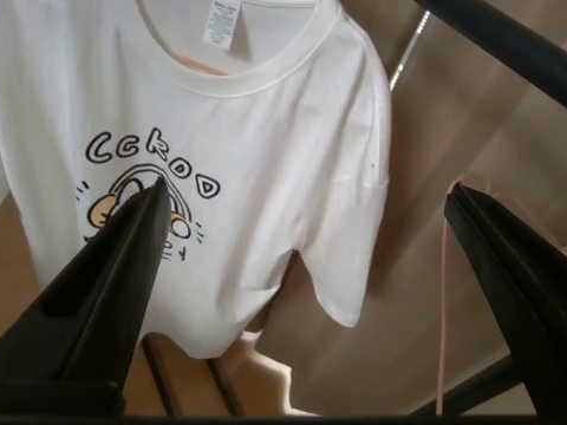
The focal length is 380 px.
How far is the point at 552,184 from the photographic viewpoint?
464mm

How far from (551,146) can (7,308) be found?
1.436 m

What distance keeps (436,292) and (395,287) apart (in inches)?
3.32

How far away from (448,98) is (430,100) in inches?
1.21

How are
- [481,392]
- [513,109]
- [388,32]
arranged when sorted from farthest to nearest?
[388,32] > [513,109] > [481,392]

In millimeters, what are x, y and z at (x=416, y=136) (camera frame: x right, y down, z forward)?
(220, -125, 624)

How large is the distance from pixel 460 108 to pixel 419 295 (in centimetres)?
34.6

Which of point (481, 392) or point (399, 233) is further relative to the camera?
point (399, 233)

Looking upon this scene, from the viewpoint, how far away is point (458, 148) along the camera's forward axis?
0.555 metres

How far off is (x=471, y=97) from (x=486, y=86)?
0.084 feet

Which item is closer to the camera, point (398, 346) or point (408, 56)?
point (408, 56)

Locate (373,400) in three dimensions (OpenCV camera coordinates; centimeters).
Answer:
(21.7, 45.0, 90.1)

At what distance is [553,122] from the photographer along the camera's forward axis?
443mm

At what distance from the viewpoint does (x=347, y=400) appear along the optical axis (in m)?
1.003

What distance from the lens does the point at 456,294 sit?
0.633 meters

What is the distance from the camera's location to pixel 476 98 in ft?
1.711

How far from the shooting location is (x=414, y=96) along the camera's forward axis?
23.89 inches

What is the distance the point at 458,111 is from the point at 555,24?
0.496 feet

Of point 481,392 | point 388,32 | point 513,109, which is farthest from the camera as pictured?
point 388,32

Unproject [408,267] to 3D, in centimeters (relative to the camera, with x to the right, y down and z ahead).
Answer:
(23.1, 10.2, 69.9)

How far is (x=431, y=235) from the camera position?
0.636m

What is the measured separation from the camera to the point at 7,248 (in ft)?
4.266
